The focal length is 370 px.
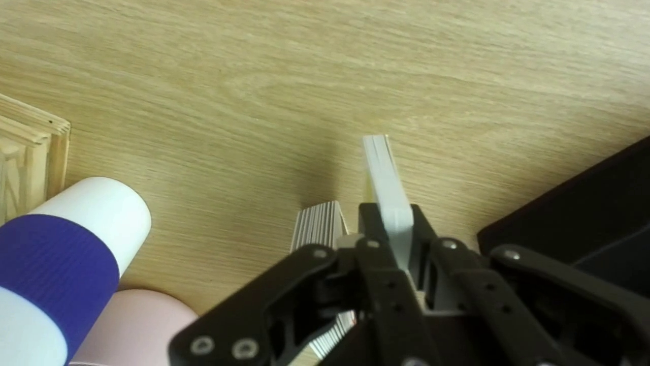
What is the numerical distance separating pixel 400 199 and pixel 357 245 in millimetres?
39

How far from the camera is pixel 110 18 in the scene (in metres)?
0.233

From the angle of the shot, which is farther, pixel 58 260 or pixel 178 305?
pixel 178 305

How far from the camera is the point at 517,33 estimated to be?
0.225 meters

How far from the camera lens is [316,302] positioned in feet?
0.395

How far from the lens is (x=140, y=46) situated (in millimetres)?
240

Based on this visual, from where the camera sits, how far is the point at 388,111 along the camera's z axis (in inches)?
9.91

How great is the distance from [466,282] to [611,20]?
0.216 m

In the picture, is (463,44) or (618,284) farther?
(618,284)

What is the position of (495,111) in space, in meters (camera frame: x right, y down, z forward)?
(0.114, -0.049, 0.248)

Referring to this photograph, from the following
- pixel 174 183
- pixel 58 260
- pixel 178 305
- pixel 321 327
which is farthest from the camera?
pixel 178 305

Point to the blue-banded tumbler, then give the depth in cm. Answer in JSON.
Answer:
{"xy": [56, 265], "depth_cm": 21.0}

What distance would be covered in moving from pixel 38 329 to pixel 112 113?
0.474 feet

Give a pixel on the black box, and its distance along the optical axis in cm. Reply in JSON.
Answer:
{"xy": [569, 224], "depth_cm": 24.1}

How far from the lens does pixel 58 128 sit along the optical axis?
25.7cm

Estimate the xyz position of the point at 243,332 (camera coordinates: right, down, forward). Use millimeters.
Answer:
(-19, 35, 87)

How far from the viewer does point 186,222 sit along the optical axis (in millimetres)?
304

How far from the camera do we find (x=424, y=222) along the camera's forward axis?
0.149 m

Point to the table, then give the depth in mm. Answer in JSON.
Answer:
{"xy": [244, 127], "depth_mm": 263}
